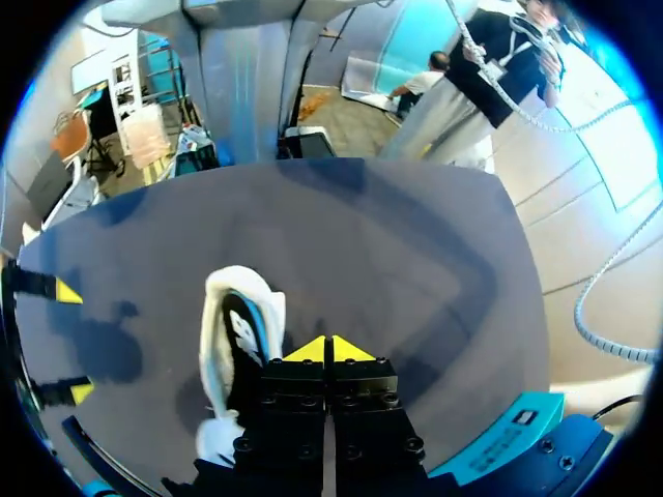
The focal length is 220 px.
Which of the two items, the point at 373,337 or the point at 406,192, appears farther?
the point at 406,192

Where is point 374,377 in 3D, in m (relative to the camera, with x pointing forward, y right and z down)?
(0.072, 0.017, 0.046)

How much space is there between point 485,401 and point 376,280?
1.208 ft

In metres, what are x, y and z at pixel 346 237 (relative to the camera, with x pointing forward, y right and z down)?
(0.338, 0.026, -0.024)

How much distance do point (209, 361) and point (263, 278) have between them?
0.143 metres

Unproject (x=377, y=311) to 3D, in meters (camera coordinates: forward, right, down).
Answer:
(0.309, 0.070, 0.085)

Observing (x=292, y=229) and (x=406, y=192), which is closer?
(x=292, y=229)

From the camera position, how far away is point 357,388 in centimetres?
7.3

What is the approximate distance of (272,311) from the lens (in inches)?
7.57

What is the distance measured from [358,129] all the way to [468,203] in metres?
1.440

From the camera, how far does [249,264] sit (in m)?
0.291

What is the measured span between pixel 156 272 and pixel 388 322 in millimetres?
358

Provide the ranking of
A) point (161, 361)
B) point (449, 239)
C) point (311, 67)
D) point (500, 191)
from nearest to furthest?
point (161, 361)
point (449, 239)
point (500, 191)
point (311, 67)

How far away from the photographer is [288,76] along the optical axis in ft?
1.544

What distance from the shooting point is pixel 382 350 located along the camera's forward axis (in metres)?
0.290

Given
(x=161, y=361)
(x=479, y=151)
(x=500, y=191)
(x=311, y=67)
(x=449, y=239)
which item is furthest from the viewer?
(x=311, y=67)

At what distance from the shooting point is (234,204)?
0.316 meters

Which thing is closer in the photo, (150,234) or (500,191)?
(150,234)

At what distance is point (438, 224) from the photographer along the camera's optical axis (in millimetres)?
396

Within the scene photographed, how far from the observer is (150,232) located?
0.267 meters

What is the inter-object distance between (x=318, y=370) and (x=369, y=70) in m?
2.298

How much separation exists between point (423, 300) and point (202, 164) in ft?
3.310

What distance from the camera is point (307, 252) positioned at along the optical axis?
1.037 ft
